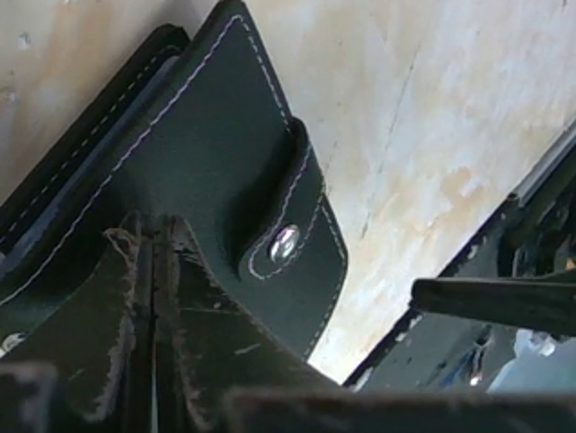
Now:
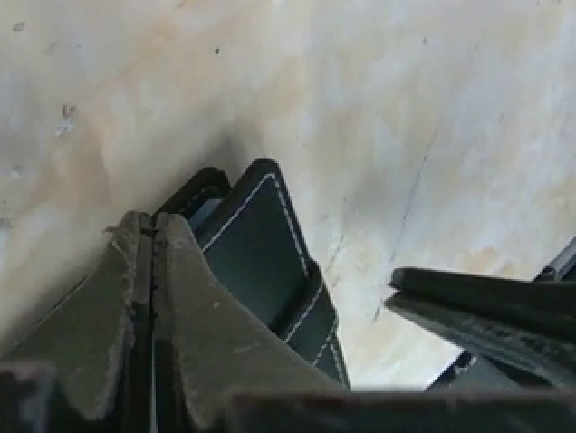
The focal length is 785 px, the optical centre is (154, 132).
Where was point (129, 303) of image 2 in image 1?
on the gripper
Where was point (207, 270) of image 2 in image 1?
on the gripper
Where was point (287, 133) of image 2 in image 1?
[288, 23]
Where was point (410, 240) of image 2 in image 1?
[395, 152]
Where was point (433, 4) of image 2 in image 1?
out of view
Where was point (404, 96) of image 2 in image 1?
out of view
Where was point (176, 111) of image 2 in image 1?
out of view
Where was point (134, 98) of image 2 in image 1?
out of view
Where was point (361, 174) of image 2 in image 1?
[354, 78]
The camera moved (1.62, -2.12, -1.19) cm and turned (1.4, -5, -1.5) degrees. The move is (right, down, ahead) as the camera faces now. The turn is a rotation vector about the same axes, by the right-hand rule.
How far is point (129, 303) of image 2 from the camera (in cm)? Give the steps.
Match in image 1: it moves with the camera, so can't triangulate
Estimated depth ≈ 10.2 cm
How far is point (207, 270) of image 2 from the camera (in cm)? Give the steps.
Match in image 1: it moves with the camera, so can't triangulate
Estimated depth ≈ 11.6 cm
